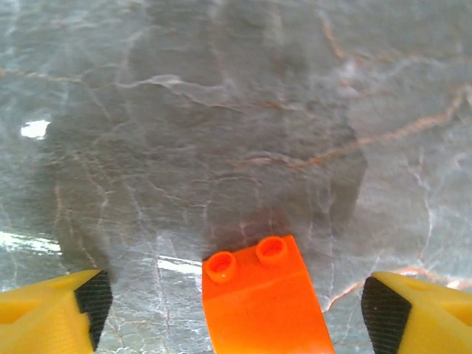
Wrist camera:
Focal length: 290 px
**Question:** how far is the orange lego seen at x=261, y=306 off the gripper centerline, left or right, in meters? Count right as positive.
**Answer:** 0.007

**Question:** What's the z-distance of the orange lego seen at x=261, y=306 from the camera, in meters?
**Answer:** 0.080

